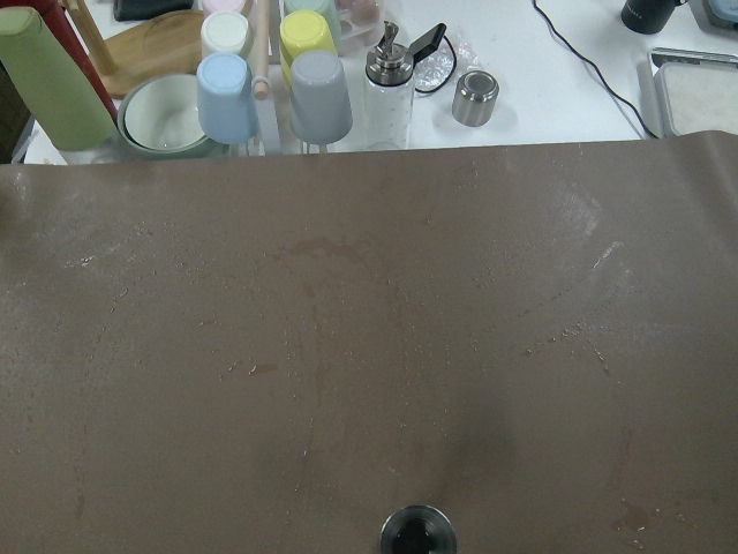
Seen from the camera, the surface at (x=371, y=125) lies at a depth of 63 centimeters.
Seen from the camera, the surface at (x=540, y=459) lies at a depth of 46 centimeters.
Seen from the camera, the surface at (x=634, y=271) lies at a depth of 54 centimeters.
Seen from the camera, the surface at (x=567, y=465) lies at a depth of 45 centimeters.
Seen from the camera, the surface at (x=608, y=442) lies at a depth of 46 centimeters.
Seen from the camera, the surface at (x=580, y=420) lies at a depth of 47 centimeters.
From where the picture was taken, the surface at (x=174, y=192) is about 56 centimeters away.
